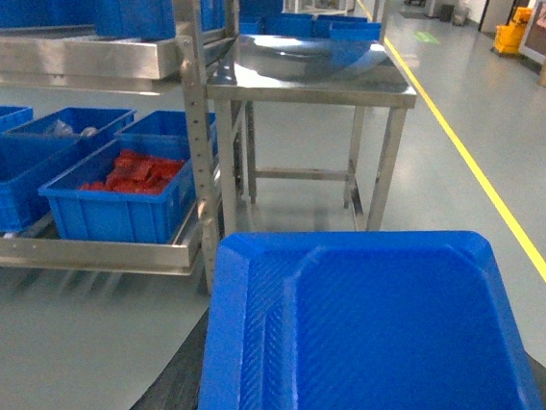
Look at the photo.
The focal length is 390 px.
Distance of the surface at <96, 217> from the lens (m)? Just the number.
1.104
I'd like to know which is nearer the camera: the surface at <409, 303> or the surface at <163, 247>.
surface at <409, 303>
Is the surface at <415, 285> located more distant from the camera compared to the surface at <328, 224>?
no
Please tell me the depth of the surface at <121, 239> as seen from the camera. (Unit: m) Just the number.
1.130
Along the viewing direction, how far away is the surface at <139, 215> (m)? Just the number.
1.087
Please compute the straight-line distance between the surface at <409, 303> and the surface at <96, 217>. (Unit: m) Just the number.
1.158
